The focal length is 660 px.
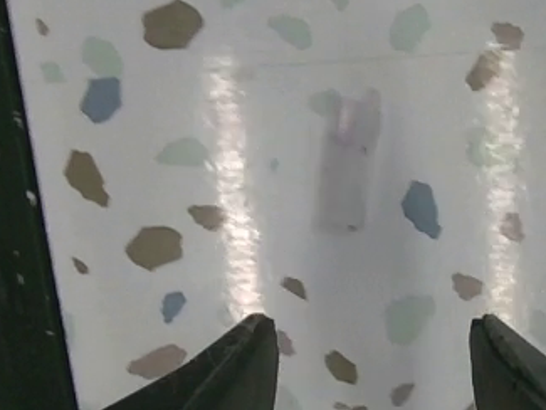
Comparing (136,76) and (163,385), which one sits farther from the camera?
(136,76)

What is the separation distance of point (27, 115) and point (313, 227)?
9.7 centimetres

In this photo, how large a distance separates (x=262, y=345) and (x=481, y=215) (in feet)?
0.353

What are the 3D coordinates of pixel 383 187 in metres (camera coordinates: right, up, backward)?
(0.036, 0.006, -0.213)

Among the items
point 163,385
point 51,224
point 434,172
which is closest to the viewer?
point 163,385

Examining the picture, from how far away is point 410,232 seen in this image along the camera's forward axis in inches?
8.41

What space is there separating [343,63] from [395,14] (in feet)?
0.072

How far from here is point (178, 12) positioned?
214 mm

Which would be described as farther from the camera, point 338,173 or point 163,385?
point 338,173

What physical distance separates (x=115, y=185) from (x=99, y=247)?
0.071 ft

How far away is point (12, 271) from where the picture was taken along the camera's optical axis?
233mm

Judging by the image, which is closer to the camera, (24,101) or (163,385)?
(163,385)

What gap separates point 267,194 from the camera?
0.717 ft

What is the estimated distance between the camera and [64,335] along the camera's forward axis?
23.5cm

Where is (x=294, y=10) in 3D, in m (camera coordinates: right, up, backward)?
(0.007, 0.060, -0.209)

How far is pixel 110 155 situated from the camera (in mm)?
224

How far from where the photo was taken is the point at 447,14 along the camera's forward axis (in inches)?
7.95

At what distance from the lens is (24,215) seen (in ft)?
0.754

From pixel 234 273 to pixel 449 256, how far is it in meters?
0.072

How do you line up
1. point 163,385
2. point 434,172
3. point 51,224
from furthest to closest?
point 51,224 > point 434,172 > point 163,385

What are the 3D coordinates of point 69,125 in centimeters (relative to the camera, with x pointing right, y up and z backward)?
(-6.4, 2.5, -22.4)

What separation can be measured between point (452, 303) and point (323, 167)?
6.3cm

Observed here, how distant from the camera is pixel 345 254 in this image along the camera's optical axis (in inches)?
8.57
